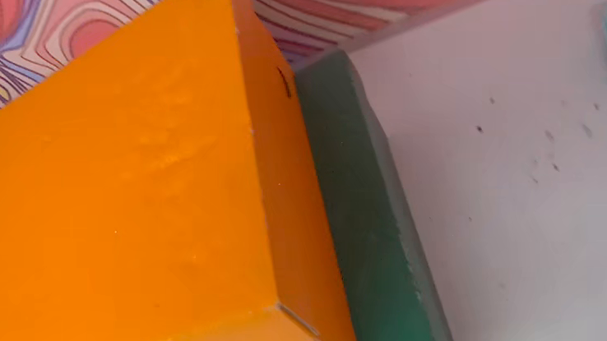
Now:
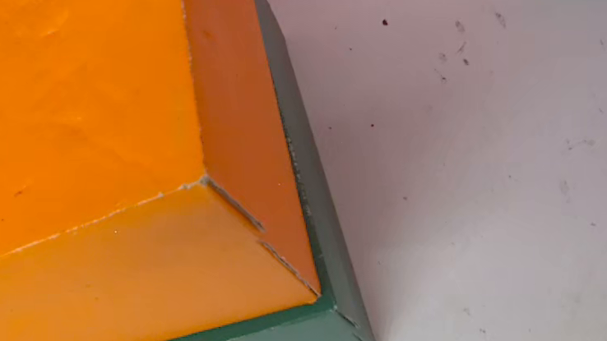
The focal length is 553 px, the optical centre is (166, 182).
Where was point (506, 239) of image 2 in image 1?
[596, 327]
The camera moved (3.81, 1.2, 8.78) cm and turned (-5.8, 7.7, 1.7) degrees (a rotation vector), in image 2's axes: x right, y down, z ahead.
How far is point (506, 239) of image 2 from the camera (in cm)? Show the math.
Same point in image 1: (596, 327)
Lens distortion: small, but non-square pixels can throw off triangulation
Depth by eye ~ 32.0 cm
